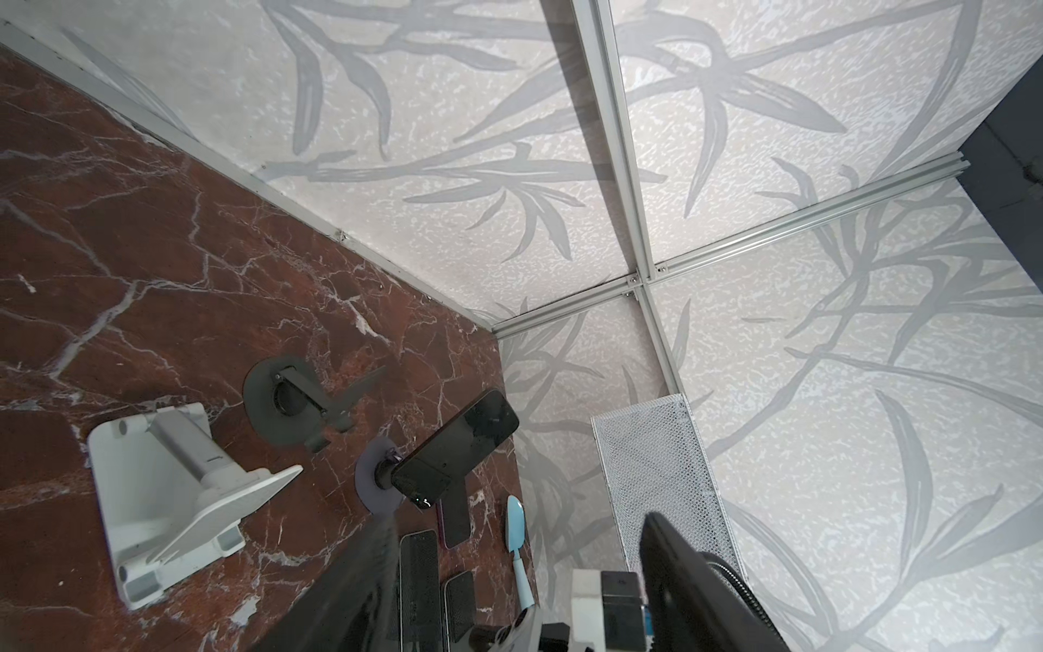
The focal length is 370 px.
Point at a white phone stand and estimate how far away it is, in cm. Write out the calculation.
Position in the image: (175, 492)
Endpoints: (180, 406), (217, 558)
Size in the image = √((217 − 180)² + (558 − 406)²) = 156 px
True size ≈ 10.8 cm
Depth = focal length × true size / size in the image = 370 × 10.8 / 156 = 25.6 cm
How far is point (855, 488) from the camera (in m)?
0.62
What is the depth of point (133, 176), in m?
0.30
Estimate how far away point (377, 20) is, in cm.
32.3
